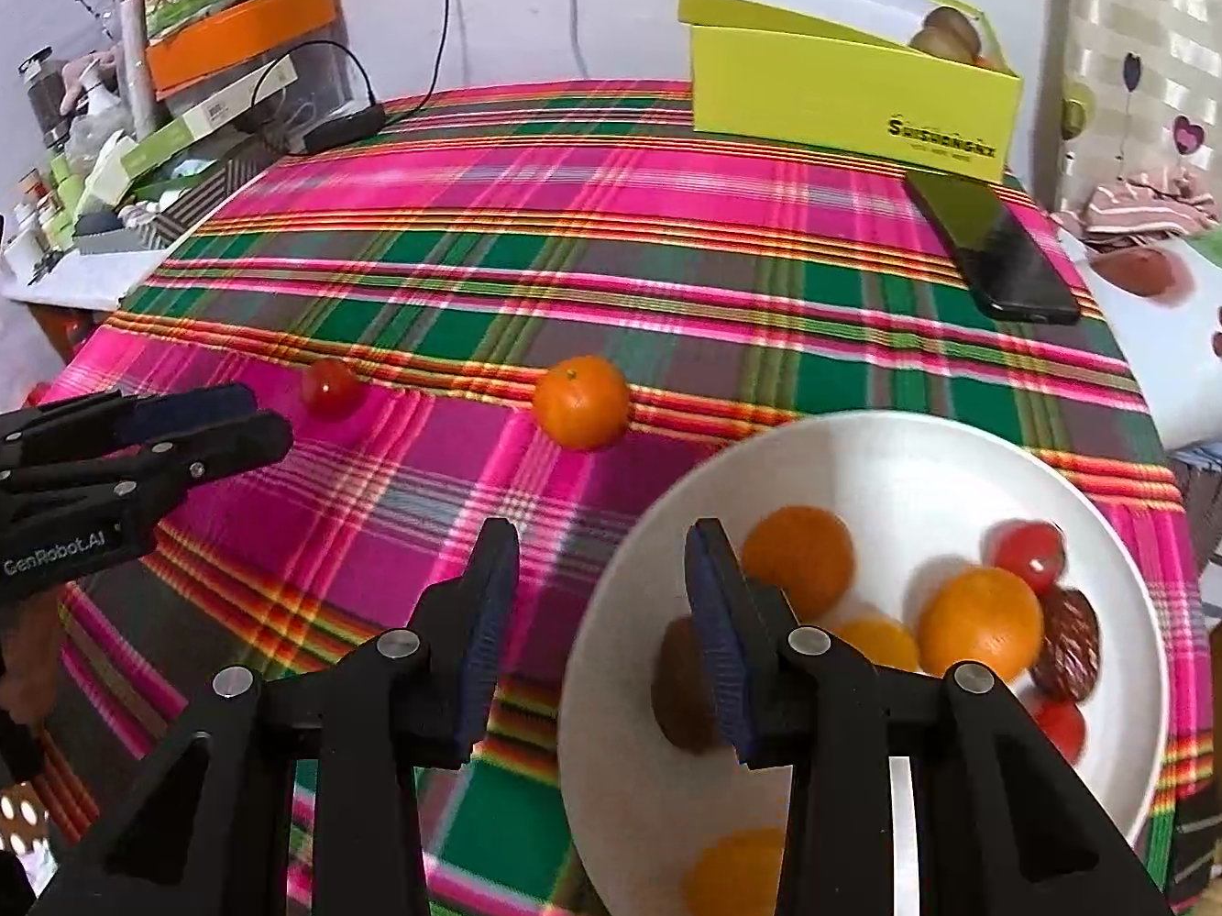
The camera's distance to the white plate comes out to 175 mm.
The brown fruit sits 133 mm from the camera.
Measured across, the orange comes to 36 mm.
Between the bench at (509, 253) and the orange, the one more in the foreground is the orange.
